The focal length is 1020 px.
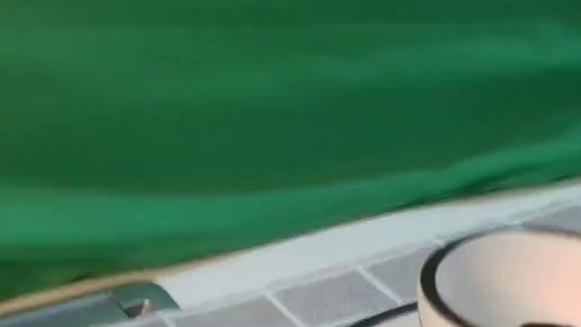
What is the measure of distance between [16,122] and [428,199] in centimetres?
21.5

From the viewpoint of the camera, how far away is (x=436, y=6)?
51.1 centimetres

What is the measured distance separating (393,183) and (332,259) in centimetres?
6.5

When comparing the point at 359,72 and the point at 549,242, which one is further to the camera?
the point at 359,72

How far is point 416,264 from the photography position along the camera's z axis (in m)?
0.48

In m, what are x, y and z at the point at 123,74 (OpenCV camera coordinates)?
(-0.071, -0.038, 0.449)

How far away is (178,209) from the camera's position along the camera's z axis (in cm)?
47.7

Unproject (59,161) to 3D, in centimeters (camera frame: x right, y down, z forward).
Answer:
(-9.7, -0.1, 44.7)

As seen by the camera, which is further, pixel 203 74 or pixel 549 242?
pixel 203 74

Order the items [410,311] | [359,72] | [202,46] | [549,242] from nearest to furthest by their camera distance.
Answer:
[549,242] → [410,311] → [202,46] → [359,72]

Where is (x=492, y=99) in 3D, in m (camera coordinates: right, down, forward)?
(0.109, -0.035, 0.545)

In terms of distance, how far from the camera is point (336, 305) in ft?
1.46

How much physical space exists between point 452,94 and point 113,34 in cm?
18.4

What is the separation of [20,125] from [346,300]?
15.5cm

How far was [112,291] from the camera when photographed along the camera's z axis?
1.506 ft

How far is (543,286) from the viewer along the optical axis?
317mm

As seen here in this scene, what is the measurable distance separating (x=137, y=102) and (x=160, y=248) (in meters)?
0.07

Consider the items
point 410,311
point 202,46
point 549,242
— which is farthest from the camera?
point 202,46

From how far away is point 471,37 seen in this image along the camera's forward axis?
20.73 inches

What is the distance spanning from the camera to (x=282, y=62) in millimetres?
481

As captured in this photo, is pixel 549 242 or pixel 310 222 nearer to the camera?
pixel 549 242

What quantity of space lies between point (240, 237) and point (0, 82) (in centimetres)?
13.1

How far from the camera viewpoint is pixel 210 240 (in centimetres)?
48.5
